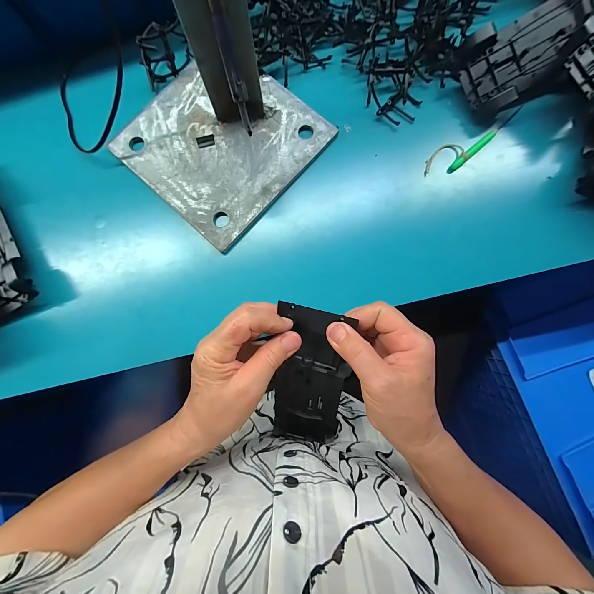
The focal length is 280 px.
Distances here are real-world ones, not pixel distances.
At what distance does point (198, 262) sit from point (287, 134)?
0.599 ft

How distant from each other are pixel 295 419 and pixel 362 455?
79 mm

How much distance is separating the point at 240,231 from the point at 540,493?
657mm

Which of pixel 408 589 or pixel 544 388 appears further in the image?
pixel 544 388

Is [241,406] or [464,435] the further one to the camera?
[464,435]

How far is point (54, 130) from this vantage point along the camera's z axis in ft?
1.13

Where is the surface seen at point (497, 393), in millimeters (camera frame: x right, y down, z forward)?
(364, 177, 515)

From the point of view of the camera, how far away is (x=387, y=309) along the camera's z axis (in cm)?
23.4

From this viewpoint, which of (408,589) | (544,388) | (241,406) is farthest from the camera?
(544,388)

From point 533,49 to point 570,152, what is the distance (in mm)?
119

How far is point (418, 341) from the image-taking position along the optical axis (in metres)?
0.22

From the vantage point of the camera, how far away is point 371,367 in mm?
213

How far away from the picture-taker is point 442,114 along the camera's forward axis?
1.098 feet

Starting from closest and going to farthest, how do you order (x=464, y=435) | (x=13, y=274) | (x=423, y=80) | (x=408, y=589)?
1. (x=408, y=589)
2. (x=13, y=274)
3. (x=423, y=80)
4. (x=464, y=435)

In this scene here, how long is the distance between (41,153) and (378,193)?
0.41 m

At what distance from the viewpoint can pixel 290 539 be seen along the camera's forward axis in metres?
0.19

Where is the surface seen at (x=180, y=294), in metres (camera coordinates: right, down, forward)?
(-0.131, -0.003, 0.320)

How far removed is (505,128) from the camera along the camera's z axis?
1.080 ft

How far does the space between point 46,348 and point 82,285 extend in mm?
77

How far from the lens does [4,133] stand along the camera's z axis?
35.5 centimetres

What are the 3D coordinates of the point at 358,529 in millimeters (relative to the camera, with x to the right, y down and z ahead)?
(41, 155, 189)

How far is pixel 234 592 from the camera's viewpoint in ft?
0.52

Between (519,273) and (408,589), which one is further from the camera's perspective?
(519,273)
